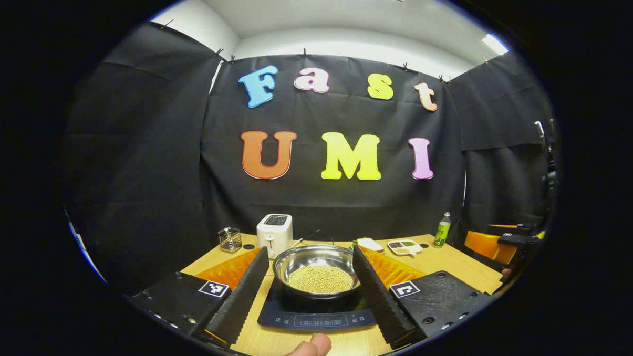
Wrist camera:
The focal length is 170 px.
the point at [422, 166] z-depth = 934 millimetres.
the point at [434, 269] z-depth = 432 millimetres.
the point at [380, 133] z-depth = 961 millimetres.
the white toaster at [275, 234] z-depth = 574 millimetres.
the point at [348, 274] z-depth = 424 millimetres.
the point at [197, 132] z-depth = 782 millimetres.
